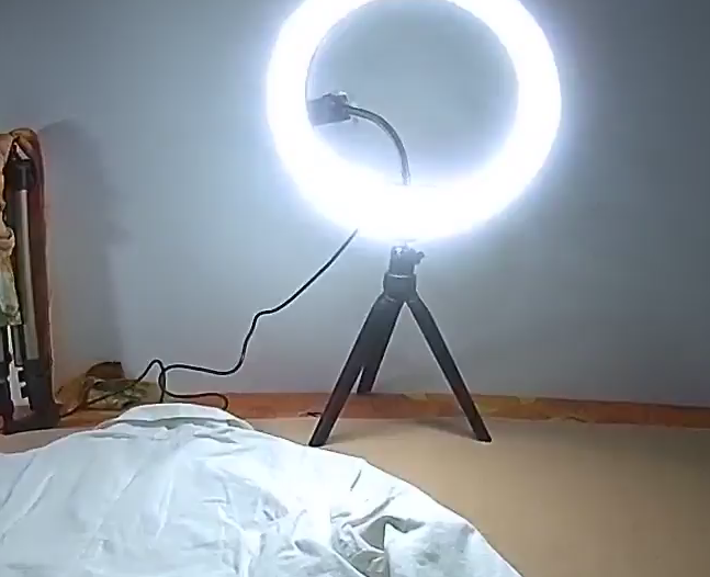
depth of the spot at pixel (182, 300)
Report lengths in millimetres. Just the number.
756
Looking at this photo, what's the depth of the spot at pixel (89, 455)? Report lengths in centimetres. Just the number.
59.4
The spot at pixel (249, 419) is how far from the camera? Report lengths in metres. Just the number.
0.692
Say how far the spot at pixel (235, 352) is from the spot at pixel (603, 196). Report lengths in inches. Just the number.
18.0
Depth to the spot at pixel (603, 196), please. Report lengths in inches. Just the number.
28.9
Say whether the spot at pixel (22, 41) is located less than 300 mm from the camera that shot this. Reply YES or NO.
NO
